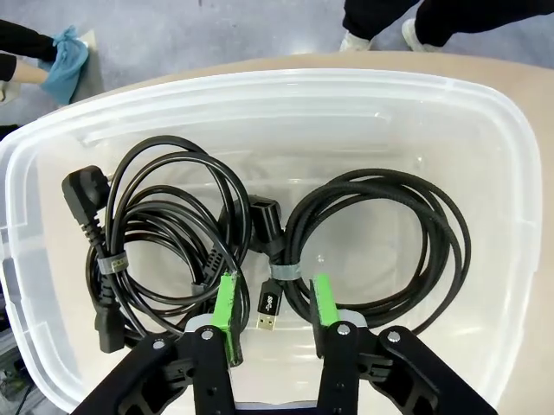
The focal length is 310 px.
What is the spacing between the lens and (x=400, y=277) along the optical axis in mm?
237

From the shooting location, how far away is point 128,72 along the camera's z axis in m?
1.167

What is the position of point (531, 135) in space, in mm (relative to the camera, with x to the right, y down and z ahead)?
(119, -36, 107)

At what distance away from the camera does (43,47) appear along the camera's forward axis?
0.945 meters

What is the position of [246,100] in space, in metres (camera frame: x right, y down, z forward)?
(-0.014, -0.053, 0.142)

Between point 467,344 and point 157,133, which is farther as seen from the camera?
point 467,344

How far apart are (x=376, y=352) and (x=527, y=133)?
11.9cm

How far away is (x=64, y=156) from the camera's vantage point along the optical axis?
0.197m

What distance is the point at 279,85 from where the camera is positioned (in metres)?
0.132

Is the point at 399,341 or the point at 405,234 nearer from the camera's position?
the point at 399,341

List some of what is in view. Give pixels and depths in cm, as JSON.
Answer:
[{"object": "bin", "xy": [485, 95], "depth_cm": 11.1}]

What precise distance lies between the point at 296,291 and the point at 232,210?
6.7cm

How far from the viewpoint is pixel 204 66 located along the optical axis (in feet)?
3.655

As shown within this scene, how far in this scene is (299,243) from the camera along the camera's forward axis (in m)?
0.189

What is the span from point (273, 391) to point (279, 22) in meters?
1.195

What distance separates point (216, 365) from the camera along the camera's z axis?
0.291 feet

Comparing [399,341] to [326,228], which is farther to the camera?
[326,228]

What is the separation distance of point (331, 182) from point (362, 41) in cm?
87.1
